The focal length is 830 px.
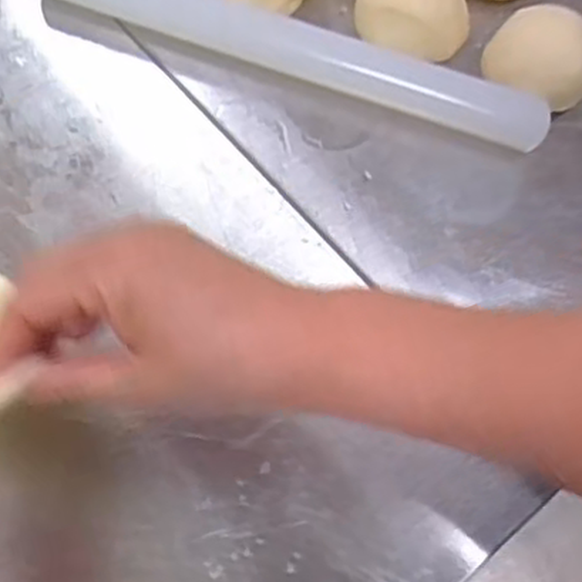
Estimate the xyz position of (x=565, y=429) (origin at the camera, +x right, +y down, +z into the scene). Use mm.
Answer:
(97, 49, 287)

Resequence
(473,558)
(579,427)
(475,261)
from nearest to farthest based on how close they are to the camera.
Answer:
(579,427) → (473,558) → (475,261)

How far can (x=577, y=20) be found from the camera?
1.578 ft

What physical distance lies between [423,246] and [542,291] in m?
0.07

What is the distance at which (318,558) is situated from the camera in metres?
0.41

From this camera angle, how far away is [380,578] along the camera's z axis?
0.40m

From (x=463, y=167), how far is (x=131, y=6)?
0.734ft

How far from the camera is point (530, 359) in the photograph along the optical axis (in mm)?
293

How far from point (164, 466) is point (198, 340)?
5.57 inches

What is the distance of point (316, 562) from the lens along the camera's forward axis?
408 millimetres

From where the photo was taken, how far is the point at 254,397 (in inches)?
12.05

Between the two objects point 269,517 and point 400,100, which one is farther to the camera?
point 400,100

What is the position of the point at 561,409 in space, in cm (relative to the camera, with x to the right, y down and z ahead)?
(9.6, 4.2, 28.7)

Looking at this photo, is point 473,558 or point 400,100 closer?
point 473,558

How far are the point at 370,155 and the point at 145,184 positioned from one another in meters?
0.13

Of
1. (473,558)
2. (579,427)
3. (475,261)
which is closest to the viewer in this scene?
(579,427)

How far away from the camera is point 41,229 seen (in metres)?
0.47

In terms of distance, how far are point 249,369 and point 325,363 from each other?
28 millimetres

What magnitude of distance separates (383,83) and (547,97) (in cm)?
9.6

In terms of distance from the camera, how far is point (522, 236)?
47.3 cm

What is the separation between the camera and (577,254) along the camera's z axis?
0.47 m

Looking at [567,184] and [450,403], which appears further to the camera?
[567,184]

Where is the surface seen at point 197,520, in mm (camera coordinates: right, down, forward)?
(-47, 115, 414)
